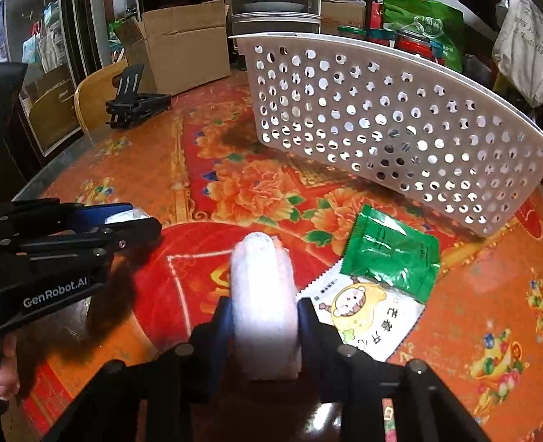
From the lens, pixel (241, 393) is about 10.1 cm away.
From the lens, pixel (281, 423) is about 9.0 cm away.
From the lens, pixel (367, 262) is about 14.1 cm away.
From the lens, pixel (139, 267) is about 15.4 cm away.
